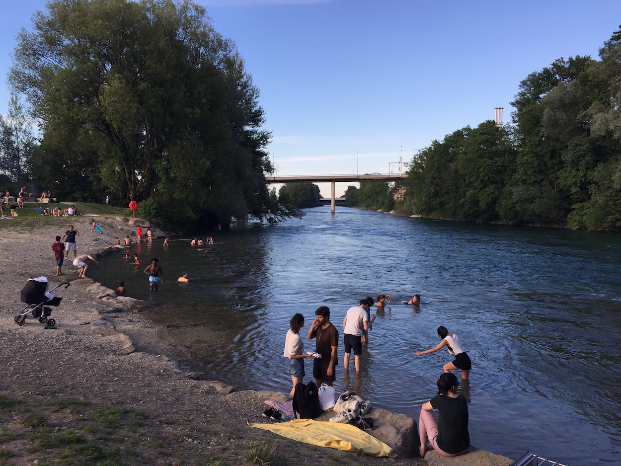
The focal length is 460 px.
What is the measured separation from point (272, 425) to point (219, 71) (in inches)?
1725

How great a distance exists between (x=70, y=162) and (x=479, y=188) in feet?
186

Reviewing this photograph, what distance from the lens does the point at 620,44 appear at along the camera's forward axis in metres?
45.2

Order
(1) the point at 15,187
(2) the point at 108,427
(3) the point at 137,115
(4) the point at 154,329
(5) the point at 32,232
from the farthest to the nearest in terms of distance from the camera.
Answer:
(1) the point at 15,187
(3) the point at 137,115
(5) the point at 32,232
(4) the point at 154,329
(2) the point at 108,427

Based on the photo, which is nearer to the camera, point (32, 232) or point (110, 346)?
point (110, 346)

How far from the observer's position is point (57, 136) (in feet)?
129

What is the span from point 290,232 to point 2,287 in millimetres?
40719

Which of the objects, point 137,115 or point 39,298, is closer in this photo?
point 39,298

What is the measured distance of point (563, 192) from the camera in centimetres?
5750

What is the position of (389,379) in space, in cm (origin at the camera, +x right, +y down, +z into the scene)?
(184, 341, 1062)

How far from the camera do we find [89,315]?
46.1 ft

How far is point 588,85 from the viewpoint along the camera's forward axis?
50656 millimetres

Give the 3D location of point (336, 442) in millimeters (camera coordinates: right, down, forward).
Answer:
(360, 2950, 6426)

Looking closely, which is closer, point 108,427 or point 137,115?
point 108,427

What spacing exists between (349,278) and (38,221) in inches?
913

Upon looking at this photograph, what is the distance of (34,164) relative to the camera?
49500 millimetres

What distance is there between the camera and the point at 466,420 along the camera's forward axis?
669cm

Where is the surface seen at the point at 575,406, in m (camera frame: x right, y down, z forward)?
(5.44, 3.56, 9.39)

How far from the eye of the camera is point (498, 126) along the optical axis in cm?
7156

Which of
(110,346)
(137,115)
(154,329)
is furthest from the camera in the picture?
(137,115)

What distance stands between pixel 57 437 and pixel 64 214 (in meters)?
38.1

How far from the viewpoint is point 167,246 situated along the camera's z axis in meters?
36.5

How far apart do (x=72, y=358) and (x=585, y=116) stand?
2222 inches
